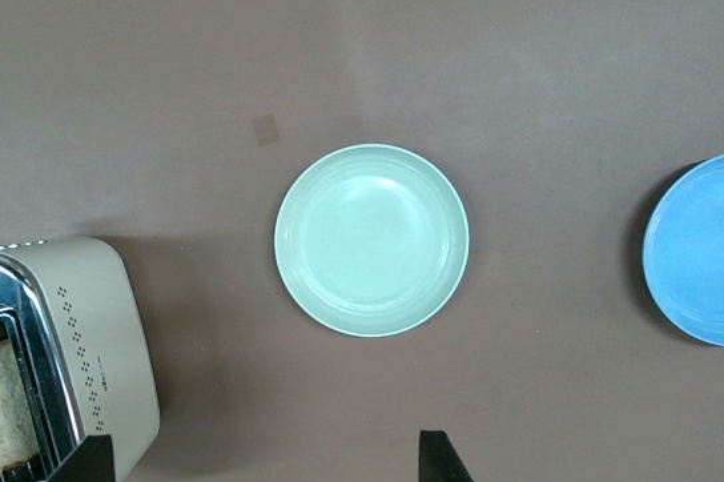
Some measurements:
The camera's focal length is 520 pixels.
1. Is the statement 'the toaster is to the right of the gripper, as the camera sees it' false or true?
False.
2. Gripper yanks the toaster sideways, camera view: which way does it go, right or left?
Right.
